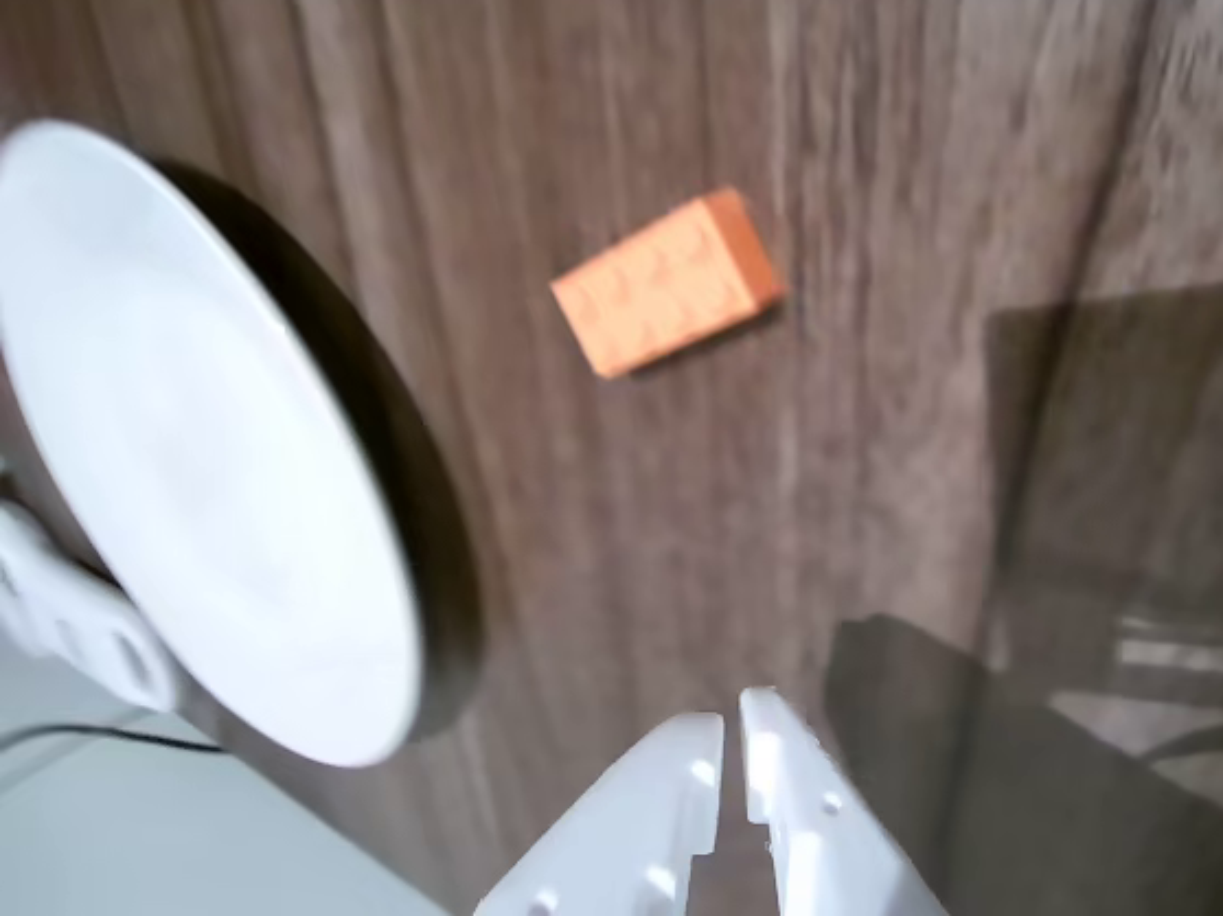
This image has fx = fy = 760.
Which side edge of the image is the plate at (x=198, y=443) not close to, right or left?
Right

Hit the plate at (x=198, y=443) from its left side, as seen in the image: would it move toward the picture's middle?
Yes

